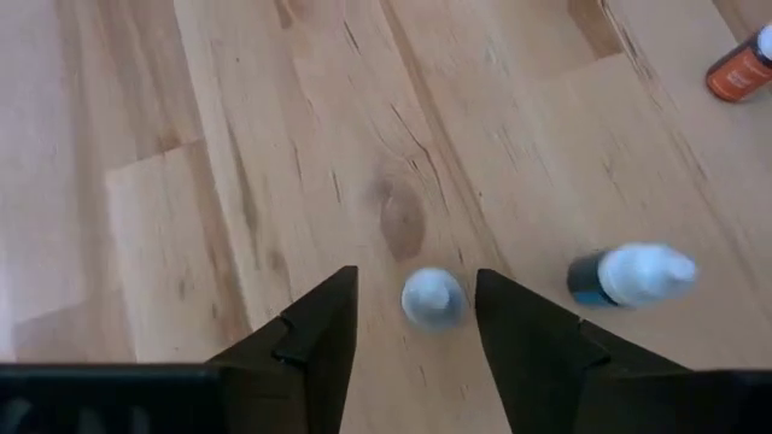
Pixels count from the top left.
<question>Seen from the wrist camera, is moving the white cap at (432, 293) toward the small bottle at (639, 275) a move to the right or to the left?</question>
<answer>Right.</answer>
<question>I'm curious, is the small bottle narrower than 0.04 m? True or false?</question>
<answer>True.</answer>
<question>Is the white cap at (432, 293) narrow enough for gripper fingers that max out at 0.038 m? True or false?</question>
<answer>True.</answer>
